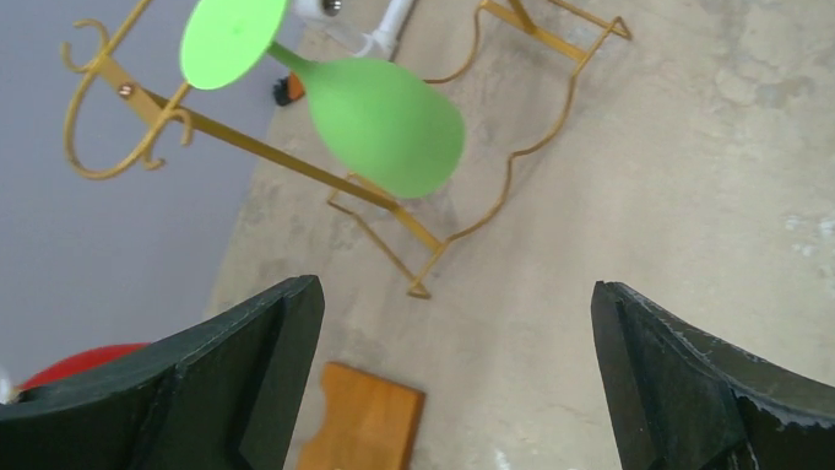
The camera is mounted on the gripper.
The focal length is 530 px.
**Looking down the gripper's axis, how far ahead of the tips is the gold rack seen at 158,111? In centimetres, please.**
14.2

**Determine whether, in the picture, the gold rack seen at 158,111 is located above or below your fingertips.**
above

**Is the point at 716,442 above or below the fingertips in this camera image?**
below

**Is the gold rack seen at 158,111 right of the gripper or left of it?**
left

